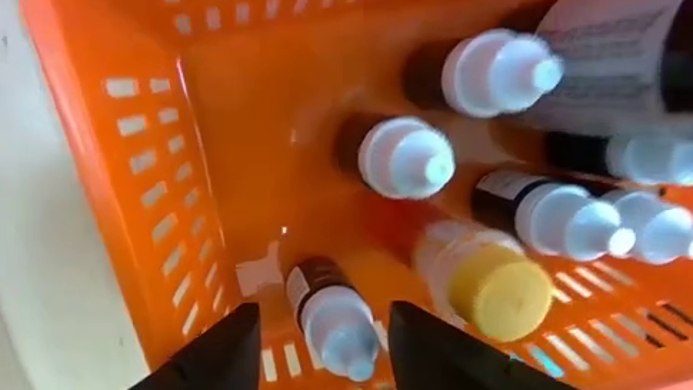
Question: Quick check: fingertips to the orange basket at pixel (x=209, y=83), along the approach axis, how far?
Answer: I'd say 3.6 cm.

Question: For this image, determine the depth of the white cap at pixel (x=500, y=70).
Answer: The camera is 9.2 cm from the white cap at pixel (x=500, y=70).

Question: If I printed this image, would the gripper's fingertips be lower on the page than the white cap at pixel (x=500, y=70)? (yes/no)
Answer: Yes.

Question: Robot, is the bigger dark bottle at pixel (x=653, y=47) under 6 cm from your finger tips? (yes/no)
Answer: no

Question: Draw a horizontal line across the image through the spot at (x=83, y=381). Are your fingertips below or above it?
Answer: The fingertips appear above the spot at (x=83, y=381) in the image.

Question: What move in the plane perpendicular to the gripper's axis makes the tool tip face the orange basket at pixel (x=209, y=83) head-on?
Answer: Approximately 3.2 cm to the left and 5.3 cm up.

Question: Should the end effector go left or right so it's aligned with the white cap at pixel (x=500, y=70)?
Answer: Right for the white cap at pixel (x=500, y=70).

